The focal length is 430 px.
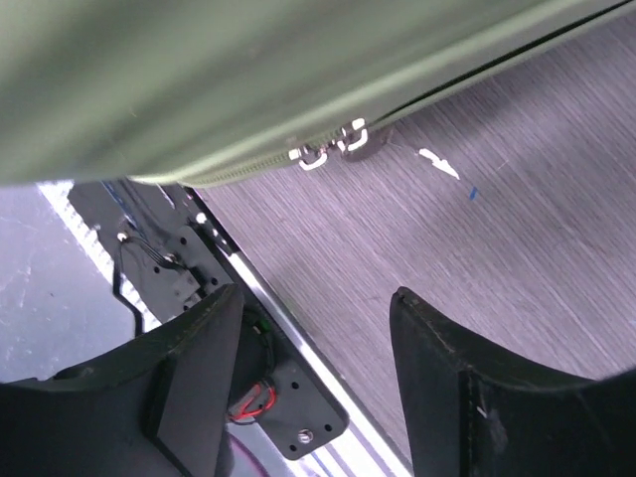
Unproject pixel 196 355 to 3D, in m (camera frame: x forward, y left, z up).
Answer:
(0.098, 0.028, -0.027)

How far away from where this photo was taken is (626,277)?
234mm

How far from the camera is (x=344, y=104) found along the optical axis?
0.123 meters

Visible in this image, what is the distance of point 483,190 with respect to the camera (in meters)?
0.253

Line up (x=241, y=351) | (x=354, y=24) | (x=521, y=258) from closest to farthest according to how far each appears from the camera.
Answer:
1. (x=354, y=24)
2. (x=521, y=258)
3. (x=241, y=351)

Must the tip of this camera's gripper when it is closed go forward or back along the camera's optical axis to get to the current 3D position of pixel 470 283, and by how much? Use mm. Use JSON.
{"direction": "forward", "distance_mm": 118}

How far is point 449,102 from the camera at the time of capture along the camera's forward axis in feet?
0.819

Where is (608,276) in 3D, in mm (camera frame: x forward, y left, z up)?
(237, -163, -21)

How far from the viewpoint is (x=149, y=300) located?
0.365 m

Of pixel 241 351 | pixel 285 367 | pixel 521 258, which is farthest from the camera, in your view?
pixel 285 367

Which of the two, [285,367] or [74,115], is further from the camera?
[285,367]

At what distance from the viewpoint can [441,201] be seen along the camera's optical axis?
0.864 feet

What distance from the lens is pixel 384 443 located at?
0.313 m

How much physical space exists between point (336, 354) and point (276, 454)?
112mm

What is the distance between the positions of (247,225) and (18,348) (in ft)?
1.080

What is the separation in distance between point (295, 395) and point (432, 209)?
17.5 centimetres

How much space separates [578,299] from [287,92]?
8.75 inches

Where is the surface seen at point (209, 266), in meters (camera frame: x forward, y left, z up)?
(0.333, 0.084, -0.022)

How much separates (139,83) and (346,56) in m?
0.045

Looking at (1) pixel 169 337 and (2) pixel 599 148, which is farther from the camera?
(2) pixel 599 148

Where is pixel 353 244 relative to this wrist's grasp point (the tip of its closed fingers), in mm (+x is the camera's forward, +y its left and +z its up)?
(142, -26, 15)

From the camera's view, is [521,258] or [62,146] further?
[521,258]

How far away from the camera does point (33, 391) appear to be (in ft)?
0.141

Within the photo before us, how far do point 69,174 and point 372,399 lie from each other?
0.261m

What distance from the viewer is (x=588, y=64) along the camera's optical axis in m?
0.221

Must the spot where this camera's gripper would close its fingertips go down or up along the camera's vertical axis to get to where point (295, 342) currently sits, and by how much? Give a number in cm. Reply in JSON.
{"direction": "down", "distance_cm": 5.8}

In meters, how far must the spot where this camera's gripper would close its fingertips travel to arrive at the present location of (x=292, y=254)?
0.162
